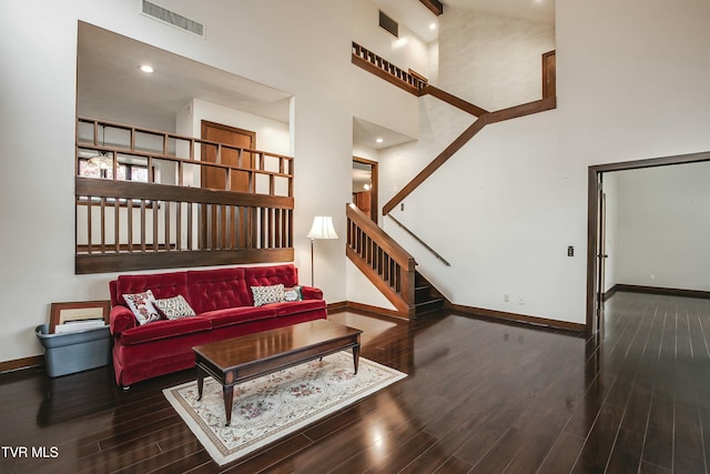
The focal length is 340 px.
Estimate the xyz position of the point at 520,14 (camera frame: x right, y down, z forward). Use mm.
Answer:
(3540, -4736, 7168)

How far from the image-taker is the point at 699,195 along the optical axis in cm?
724

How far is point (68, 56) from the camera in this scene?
11.8ft

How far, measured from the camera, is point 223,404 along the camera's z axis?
262 centimetres

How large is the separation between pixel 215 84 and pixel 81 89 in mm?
2442

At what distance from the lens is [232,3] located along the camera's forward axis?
4.75 m

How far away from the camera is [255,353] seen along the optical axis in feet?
8.53

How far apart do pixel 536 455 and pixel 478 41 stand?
863cm

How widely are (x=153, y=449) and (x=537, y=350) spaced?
387 centimetres

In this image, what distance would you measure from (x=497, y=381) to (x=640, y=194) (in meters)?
7.73

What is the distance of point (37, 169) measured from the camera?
3.44 meters

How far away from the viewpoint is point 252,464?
194cm

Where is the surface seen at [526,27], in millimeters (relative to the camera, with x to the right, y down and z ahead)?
(3724, -4556, 7297)

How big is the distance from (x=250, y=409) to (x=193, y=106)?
5216mm

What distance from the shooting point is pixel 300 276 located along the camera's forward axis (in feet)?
18.8

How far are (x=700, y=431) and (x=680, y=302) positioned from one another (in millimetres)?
6079

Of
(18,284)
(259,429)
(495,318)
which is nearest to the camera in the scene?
(259,429)

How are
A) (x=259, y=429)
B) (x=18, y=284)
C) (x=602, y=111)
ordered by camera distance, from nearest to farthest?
1. (x=259, y=429)
2. (x=18, y=284)
3. (x=602, y=111)

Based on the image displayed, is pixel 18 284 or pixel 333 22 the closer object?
pixel 18 284

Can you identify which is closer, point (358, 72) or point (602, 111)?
point (602, 111)

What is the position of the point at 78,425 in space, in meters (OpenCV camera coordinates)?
(-1.93, 1.32, 2.35)

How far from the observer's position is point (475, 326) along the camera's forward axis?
4949 millimetres

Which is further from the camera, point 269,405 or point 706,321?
point 706,321
